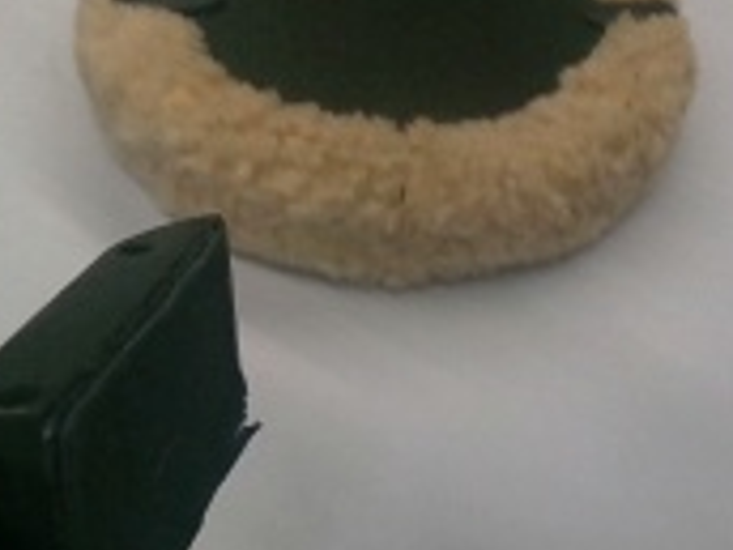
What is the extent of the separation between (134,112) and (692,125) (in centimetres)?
12.7

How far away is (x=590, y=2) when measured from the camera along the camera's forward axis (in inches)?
7.77

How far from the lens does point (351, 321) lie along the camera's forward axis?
0.567 feet

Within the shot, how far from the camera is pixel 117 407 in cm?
7.5

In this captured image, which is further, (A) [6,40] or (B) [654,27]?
(A) [6,40]

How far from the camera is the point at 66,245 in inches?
7.18

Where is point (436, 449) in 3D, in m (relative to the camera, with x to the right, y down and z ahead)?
(0.012, 0.029, 0.157)

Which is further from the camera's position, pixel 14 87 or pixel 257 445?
pixel 14 87

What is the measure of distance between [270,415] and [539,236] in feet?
0.19

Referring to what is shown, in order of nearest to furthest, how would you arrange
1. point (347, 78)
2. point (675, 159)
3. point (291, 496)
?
point (291, 496) → point (347, 78) → point (675, 159)

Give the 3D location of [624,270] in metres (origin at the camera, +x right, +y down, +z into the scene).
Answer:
(0.053, -0.001, 0.184)

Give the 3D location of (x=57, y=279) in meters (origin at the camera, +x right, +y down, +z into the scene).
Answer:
(-0.054, 0.000, 0.176)

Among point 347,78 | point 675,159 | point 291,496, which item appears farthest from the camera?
point 675,159

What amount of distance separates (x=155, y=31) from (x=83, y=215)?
3.8cm

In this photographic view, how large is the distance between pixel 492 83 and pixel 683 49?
0.149 ft

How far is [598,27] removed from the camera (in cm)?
19.1

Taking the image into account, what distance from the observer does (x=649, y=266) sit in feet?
0.61

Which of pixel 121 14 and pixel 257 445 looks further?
pixel 121 14

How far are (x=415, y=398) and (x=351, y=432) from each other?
0.042ft

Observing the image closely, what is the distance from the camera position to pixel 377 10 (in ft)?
0.63

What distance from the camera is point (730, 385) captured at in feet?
0.55

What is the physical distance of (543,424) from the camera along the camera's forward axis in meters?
0.16

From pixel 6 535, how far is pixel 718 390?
132mm
